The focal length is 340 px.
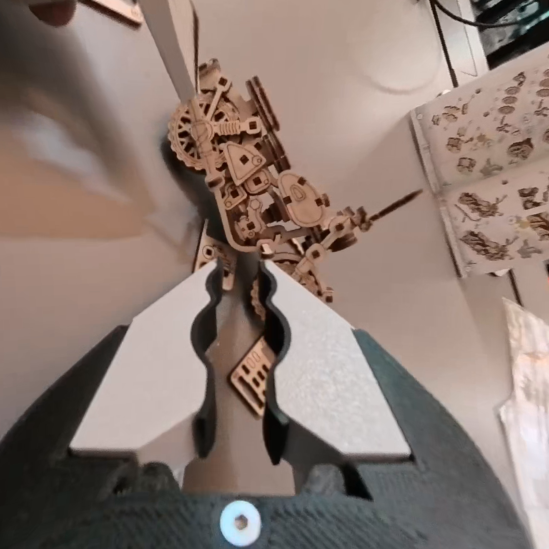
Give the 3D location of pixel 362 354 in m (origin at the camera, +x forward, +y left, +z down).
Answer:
(0.087, -0.022, 0.021)

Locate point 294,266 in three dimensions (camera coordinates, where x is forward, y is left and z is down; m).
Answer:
(0.166, -0.009, -0.003)

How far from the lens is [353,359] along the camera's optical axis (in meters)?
0.09

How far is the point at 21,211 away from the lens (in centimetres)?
11.6

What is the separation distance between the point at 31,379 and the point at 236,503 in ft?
0.32

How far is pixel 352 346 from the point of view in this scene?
0.09 metres

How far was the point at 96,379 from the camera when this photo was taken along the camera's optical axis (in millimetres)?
73

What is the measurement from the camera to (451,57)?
467 millimetres

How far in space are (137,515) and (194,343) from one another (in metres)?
0.05

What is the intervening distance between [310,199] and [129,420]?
0.12 metres

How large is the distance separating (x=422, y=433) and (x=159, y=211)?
13.3 cm

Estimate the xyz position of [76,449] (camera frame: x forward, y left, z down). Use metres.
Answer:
(0.059, 0.038, 0.033)

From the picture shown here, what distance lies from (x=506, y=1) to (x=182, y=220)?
7.082ft

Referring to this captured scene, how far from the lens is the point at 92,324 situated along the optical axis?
0.408ft

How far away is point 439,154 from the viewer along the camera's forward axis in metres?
0.34

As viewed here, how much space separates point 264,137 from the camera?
0.513 feet

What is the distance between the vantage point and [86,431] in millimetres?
62
